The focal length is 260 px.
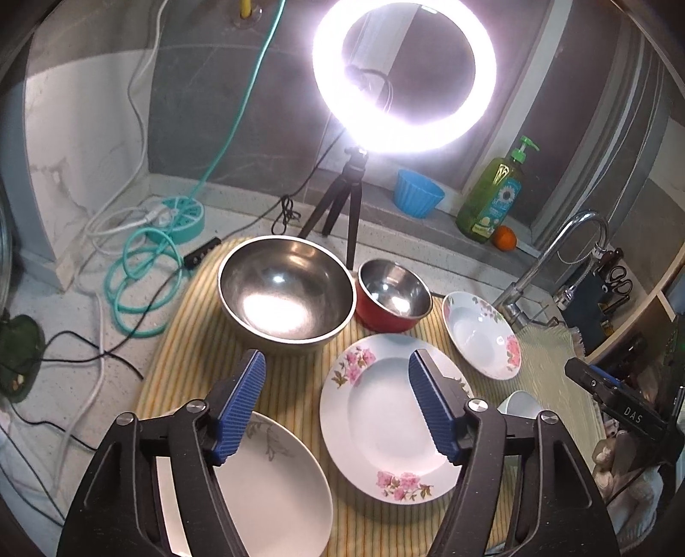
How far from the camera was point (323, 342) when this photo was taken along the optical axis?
23.4 cm

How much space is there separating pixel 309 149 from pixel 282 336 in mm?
323

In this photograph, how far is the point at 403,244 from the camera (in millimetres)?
538

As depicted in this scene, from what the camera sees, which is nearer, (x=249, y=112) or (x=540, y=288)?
(x=249, y=112)

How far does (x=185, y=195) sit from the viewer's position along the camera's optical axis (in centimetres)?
44.6

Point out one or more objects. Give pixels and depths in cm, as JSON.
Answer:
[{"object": "white bowl", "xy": [519, 405], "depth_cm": 27.4}, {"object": "grey-leaf plate", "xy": [274, 489], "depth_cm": 17.9}]

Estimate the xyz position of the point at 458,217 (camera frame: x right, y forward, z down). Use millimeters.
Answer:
(291, 576, -162)

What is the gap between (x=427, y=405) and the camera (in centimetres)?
8.8

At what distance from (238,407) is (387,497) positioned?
7.77 inches

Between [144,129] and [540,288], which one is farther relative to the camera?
[540,288]

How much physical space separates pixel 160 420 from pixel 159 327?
0.871 ft

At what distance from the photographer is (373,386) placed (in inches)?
11.15

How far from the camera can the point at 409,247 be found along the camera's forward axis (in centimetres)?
54.3

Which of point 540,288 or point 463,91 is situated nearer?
point 463,91

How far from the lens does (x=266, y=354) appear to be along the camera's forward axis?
27.1cm

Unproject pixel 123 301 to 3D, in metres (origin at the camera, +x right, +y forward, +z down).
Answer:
(-0.295, 0.272, 0.023)

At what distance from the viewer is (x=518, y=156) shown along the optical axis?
0.419 metres

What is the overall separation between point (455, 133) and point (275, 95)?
0.956ft
